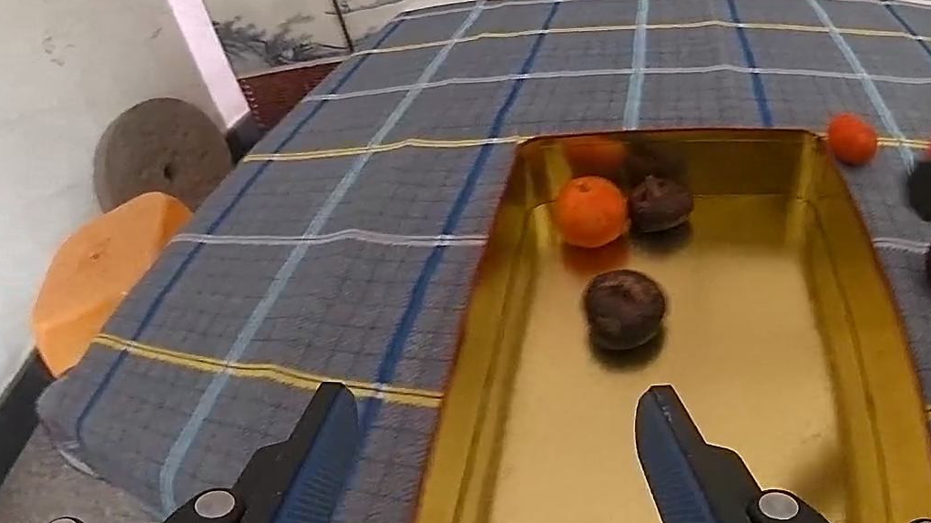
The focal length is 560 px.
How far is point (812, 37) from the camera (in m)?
0.462
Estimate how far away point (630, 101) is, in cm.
42.1
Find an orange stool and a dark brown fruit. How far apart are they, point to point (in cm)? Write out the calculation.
Orange stool: pixel (98, 265), depth ~ 72.1 cm
Dark brown fruit: pixel (625, 306), depth ~ 24.5 cm
Offset in the image plane ~ 67.8 cm
Depth offset = 72.1 - 24.5 = 47.6 cm
Straight-line distance = sqrt(offset in the image plane**2 + depth offset**2) = sqrt(67.8**2 + 47.6**2) = 82.8 cm
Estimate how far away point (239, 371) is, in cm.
29.4
